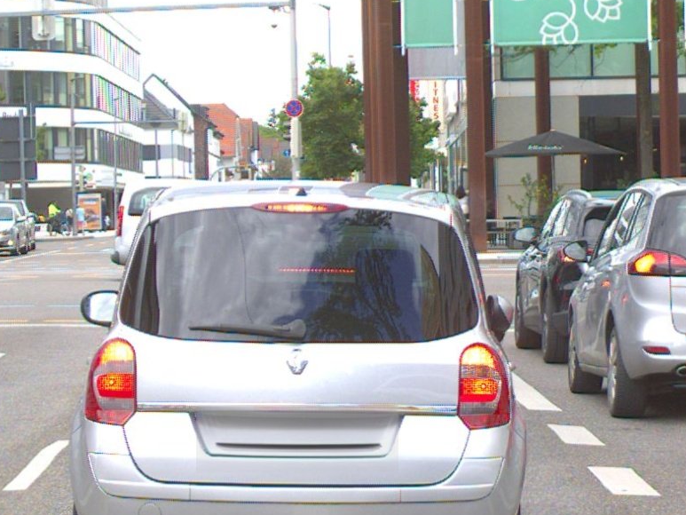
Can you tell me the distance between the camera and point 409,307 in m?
10.9

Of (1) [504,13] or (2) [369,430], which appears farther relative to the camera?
(1) [504,13]

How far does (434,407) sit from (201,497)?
879 mm

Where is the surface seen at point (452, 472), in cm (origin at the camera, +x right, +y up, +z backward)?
(38, -75, -1070)

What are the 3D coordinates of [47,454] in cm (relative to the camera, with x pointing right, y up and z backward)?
(-170, -112, -1747)

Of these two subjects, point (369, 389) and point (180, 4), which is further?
point (180, 4)

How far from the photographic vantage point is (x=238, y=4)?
6919 centimetres

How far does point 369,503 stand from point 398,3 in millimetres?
64354

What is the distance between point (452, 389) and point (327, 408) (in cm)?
45

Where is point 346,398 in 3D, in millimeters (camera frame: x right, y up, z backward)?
(14, -491, -10718)

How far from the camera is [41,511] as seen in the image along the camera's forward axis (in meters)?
14.4

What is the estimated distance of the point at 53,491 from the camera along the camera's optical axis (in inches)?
606

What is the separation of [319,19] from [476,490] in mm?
58928

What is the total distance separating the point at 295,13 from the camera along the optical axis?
228 ft

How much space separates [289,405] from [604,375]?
42.5ft

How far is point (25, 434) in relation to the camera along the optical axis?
61.8ft

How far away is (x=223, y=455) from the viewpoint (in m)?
10.7

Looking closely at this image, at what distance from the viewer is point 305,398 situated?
1071 centimetres

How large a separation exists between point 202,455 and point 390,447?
68cm

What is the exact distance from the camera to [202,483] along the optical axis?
10.7 metres
